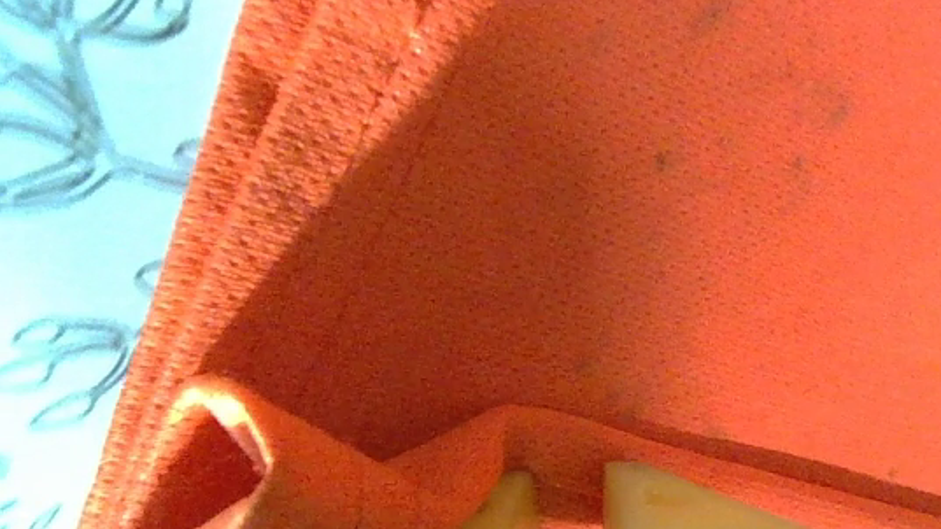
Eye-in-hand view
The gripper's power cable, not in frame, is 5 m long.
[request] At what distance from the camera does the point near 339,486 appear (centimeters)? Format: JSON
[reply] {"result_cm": 6.1}
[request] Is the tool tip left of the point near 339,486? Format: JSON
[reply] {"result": false}
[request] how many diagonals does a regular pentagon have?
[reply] A regular pentagon has five diagonals.
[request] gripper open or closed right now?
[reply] Partly open
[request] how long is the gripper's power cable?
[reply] The gripper's power cable is 5 m long.
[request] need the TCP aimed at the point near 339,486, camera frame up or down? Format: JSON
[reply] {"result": "up"}
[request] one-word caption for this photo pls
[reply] Fabric
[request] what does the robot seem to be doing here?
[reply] It seems to be handling or folding a piece of orange-red cloth.
